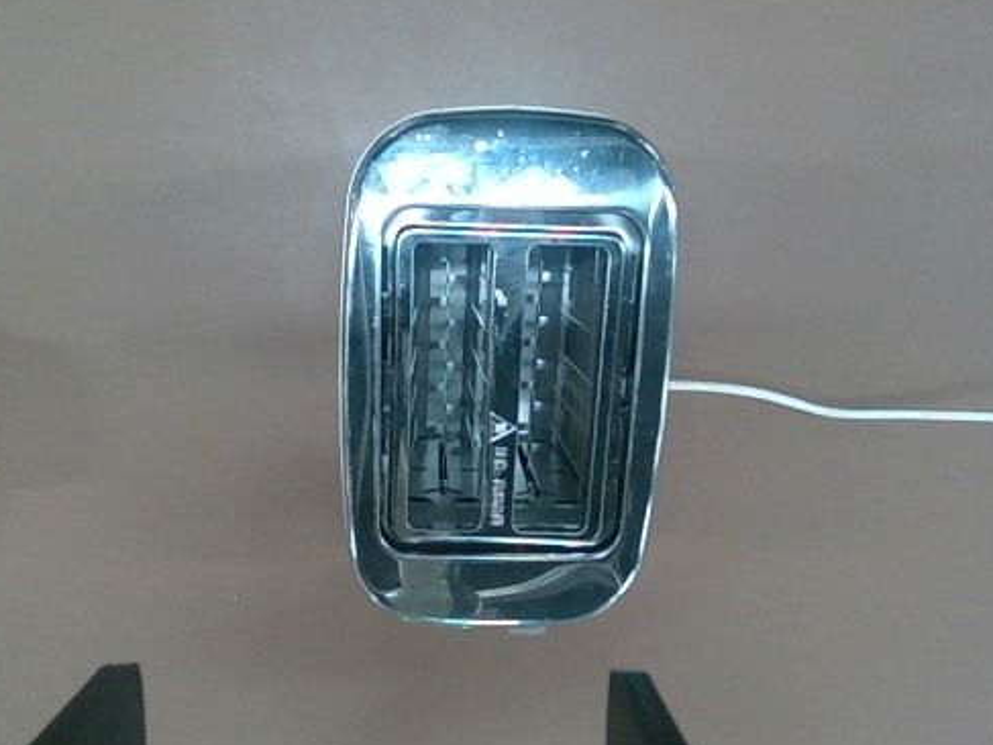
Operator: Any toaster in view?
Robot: yep
